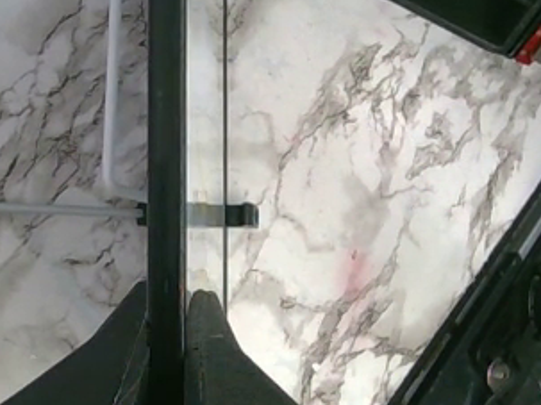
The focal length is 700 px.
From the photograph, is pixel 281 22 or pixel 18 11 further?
pixel 281 22

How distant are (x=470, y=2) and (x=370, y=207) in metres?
0.23

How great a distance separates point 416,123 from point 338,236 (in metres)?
0.12

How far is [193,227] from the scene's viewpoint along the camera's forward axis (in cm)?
41.0

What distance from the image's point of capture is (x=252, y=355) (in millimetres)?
437

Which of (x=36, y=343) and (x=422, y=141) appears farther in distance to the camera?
(x=422, y=141)

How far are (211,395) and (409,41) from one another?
1.621 ft

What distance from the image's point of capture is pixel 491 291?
1.977 feet

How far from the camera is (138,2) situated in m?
0.39

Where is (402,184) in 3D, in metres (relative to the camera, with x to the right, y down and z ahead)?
(0.097, -0.013, 0.535)

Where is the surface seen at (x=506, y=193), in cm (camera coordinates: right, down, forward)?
(20.1, -0.7, 62.6)

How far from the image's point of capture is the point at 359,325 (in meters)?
0.50

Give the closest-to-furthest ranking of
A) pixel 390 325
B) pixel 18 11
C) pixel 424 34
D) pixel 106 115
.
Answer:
pixel 18 11
pixel 106 115
pixel 390 325
pixel 424 34

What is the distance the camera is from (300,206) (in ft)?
1.53

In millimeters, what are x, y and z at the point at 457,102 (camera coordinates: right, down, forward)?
(149, -80, 583)

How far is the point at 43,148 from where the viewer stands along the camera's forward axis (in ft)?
1.15

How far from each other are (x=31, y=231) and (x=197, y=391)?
11.05 inches

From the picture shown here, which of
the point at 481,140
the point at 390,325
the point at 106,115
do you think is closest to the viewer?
the point at 106,115

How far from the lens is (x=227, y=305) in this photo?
42.5 cm

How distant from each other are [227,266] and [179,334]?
0.32 meters

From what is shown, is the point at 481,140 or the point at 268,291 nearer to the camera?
the point at 268,291

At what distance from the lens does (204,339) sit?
0.11 metres
